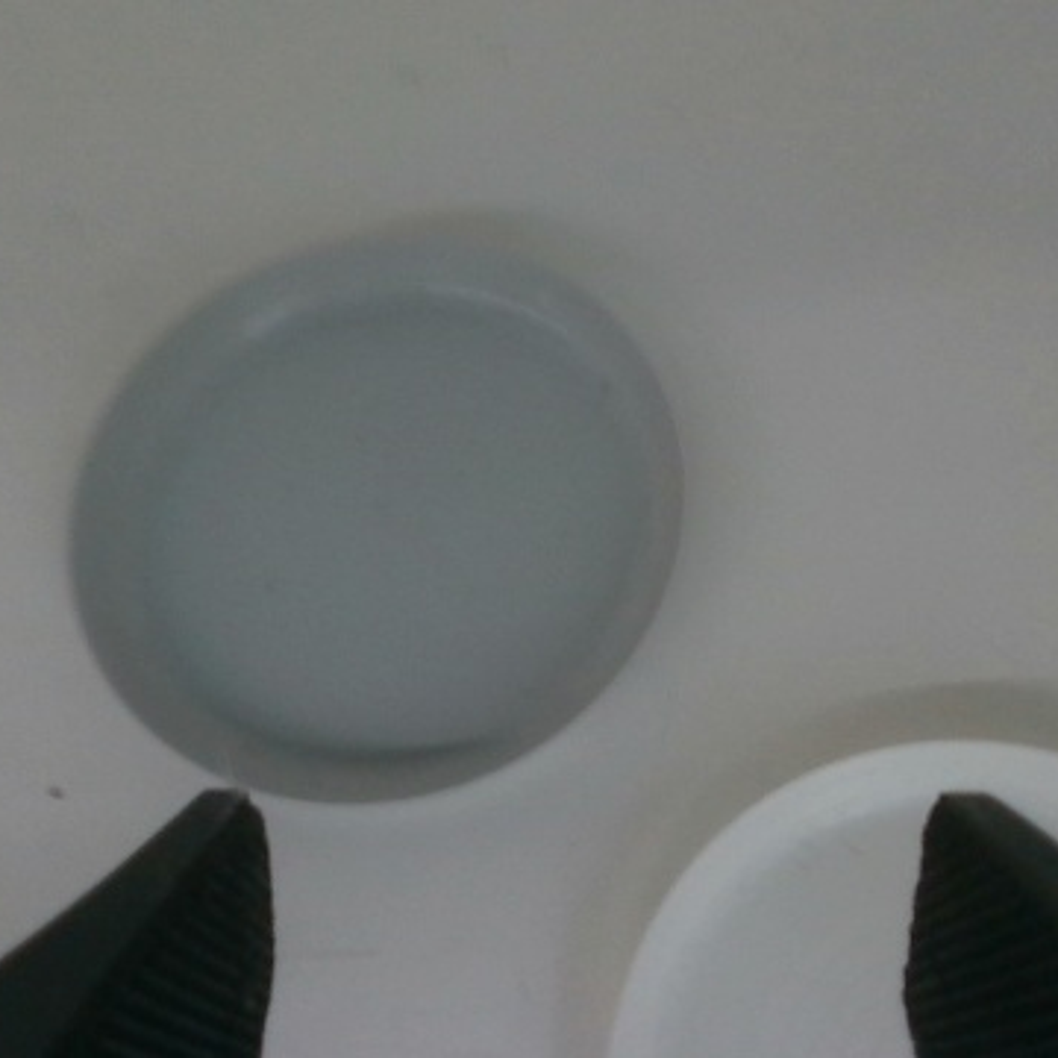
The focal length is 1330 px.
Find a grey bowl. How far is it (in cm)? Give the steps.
Location: (380, 545)
Edge pixels: (100, 657), (652, 381)
Span in pixels = √((652 - 100)² + (657 - 381)²) = 617 px
Actual span ≈ 19.2 cm
Depth = focal length × actual span / span in pixels = 1330 × 19.2 / 617 = 41.4 cm
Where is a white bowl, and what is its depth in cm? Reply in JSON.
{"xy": [815, 927], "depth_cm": 36.5}
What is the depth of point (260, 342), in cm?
44.3
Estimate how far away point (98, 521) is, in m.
0.423
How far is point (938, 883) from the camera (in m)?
0.110
